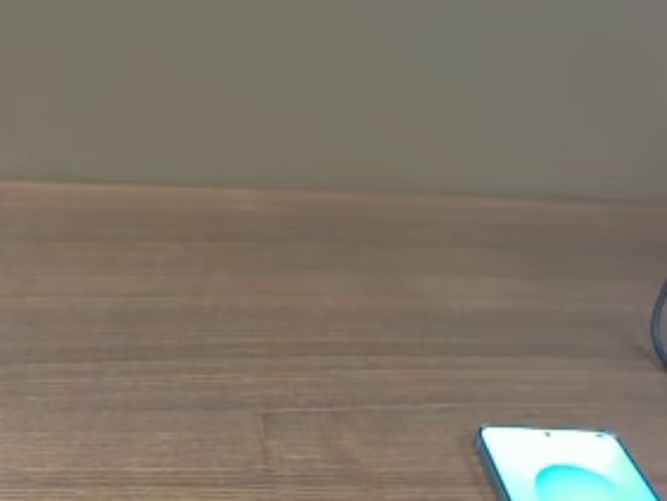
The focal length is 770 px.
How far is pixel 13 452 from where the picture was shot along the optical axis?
328 mm

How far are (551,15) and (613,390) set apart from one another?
1.028 feet

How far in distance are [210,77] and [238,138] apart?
0.185 ft

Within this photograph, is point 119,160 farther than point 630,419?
Yes

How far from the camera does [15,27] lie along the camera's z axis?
0.542 meters

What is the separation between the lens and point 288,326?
0.463 m

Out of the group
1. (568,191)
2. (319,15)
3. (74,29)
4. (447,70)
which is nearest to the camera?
(74,29)

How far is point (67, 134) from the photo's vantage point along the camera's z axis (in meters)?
0.588

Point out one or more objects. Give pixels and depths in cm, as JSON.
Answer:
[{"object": "flat cyan-screened smartphone", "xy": [577, 490], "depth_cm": 37.0}]

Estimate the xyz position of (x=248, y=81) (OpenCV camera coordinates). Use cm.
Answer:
(-6.9, -13.2, 60.5)

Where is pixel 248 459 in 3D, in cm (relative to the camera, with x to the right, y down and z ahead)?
(-4.1, 9.8, 35.6)

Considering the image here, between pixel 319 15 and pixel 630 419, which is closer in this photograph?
pixel 630 419

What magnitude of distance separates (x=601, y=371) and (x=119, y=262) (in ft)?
0.983

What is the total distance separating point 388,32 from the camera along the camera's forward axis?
0.614 metres

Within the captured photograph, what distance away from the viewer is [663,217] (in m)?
0.713

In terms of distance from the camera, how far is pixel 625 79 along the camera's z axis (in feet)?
2.237

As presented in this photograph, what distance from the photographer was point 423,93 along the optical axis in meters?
0.645

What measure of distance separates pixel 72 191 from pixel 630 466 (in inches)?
16.63
